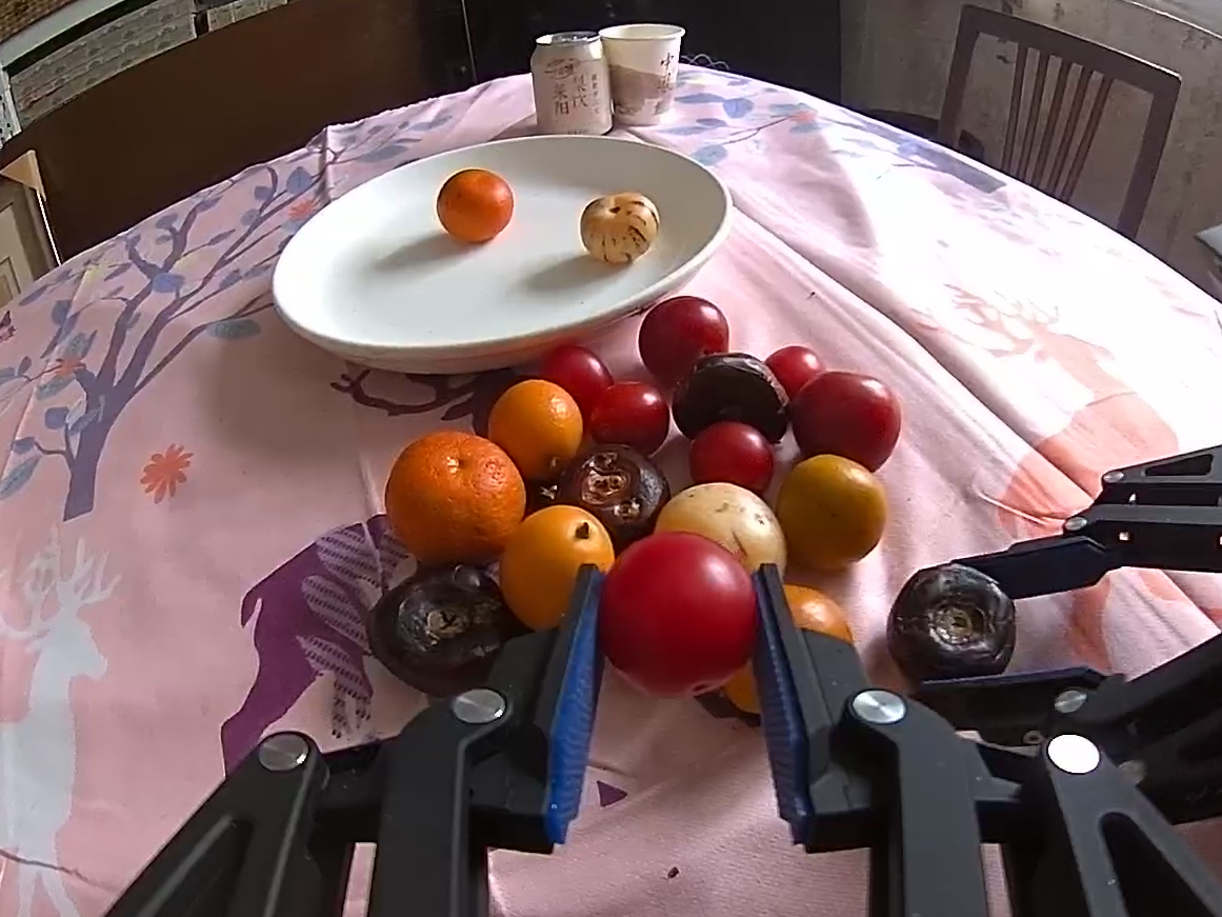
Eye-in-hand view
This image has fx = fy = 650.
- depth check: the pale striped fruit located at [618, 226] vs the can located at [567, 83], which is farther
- the can
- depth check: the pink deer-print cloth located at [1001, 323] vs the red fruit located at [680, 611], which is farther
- the pink deer-print cloth
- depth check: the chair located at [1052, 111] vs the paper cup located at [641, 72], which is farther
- the chair
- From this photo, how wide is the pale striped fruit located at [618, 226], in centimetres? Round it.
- 4 centimetres
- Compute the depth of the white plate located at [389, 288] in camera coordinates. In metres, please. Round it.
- 0.33 metres
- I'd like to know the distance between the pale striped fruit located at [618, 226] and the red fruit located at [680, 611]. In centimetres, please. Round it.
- 25 centimetres
